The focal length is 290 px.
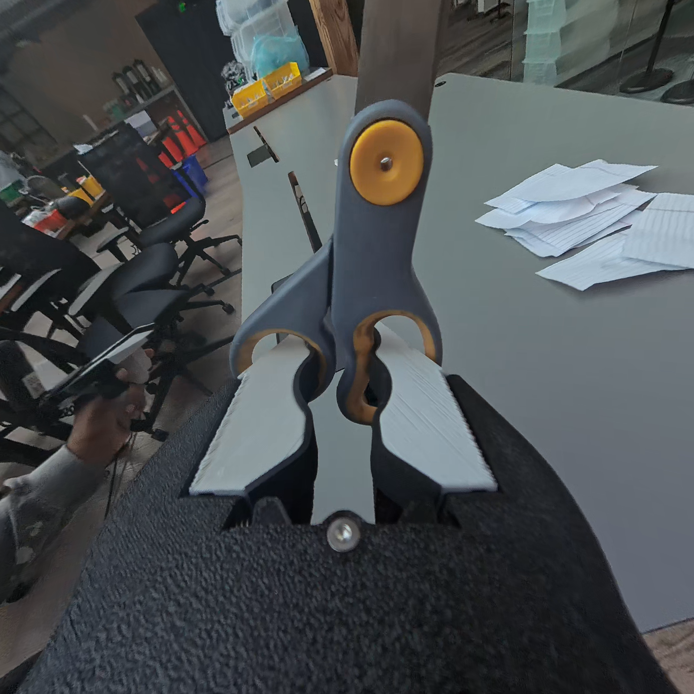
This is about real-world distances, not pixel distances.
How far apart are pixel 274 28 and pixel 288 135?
1214mm

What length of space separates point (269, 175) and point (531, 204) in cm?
82.7

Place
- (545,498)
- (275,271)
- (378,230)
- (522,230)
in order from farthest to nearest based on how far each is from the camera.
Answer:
(275,271), (522,230), (378,230), (545,498)

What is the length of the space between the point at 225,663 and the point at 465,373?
30.0 cm

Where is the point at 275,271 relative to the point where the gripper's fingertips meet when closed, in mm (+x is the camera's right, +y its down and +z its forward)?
(-138, -131, 412)

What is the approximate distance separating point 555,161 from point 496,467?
592 mm

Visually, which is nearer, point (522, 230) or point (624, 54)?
point (522, 230)

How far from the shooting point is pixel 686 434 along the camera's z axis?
8.41 inches

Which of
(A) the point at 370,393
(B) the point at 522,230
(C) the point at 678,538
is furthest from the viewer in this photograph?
(B) the point at 522,230

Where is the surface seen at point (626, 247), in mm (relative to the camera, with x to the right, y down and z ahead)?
(300, -107, 313)

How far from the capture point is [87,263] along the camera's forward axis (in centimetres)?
172.1

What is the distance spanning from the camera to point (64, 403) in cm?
39.2

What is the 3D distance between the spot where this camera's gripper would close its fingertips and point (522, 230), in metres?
0.362

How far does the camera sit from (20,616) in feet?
3.830

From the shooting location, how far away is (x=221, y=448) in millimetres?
71

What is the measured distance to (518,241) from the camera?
38.6cm

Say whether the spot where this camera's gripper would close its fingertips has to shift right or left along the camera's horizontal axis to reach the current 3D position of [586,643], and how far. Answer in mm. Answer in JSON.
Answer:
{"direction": "right", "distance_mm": 33}

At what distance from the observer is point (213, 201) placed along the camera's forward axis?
3737 millimetres

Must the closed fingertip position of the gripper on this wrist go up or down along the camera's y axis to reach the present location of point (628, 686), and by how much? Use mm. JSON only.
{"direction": "down", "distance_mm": 59}

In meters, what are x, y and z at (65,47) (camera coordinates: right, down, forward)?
(-4.661, -4.960, 4.816)

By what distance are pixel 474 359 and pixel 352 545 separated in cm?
29.2

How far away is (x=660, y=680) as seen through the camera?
0.132ft

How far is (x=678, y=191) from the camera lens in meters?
0.346

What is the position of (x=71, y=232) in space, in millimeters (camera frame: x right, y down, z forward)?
(-1734, -723, 1834)

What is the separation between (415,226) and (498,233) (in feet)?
1.320

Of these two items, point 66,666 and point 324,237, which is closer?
point 66,666

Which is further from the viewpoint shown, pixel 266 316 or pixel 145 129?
pixel 145 129
